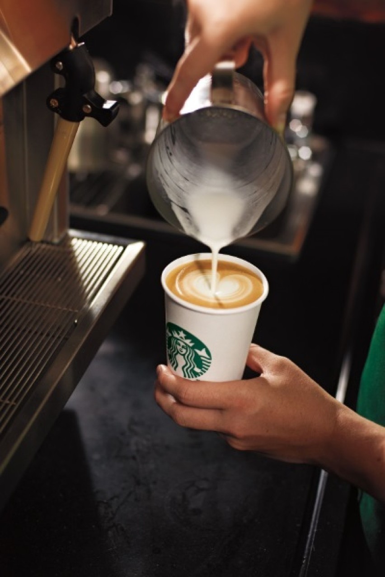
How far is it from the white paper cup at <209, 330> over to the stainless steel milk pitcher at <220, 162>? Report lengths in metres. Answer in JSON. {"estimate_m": 0.139}
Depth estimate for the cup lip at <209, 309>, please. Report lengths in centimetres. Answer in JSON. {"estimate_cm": 85.2}
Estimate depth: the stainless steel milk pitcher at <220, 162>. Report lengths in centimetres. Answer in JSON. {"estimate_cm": 89.2}
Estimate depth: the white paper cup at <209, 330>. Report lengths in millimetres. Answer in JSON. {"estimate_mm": 868}
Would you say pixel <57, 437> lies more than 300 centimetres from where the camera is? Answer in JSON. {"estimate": false}
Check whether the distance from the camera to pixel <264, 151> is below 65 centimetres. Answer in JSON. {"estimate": false}
